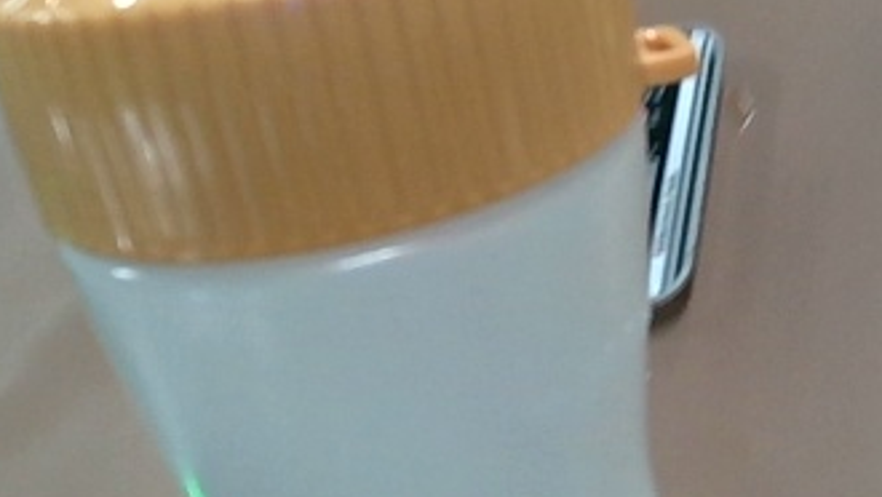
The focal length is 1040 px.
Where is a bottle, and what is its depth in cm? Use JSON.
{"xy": [322, 100], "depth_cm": 8.0}
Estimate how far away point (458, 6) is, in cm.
8.1
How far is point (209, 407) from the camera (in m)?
0.09
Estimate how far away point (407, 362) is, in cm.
9.1
